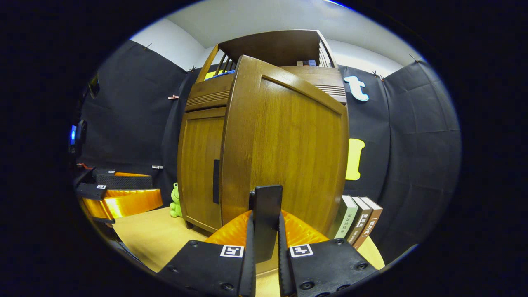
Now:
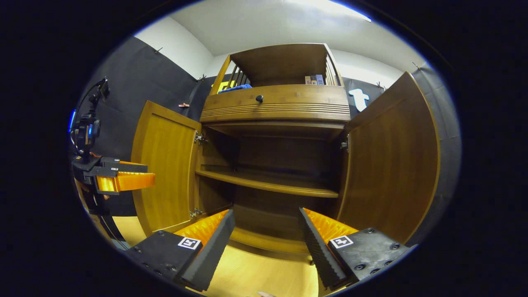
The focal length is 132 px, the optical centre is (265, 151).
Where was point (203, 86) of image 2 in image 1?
[192, 77]
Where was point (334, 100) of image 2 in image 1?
[328, 82]
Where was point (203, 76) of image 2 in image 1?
[193, 67]
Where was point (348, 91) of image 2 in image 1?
[343, 77]
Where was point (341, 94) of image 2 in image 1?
[336, 76]
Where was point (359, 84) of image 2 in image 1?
[354, 72]
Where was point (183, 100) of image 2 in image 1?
[173, 92]
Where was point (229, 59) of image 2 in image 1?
[217, 48]
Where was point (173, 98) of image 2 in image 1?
[163, 91]
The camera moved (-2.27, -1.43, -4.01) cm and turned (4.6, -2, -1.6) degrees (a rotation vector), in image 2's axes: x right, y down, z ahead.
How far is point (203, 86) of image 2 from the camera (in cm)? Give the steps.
Match in image 1: (192, 77)
Lens distortion: too large to triangulate
Estimated depth ≈ 107.7 cm
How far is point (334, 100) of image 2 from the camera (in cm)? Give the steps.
Match in image 1: (328, 82)
Lens distortion: too large to triangulate
Estimated depth ≈ 34.0 cm
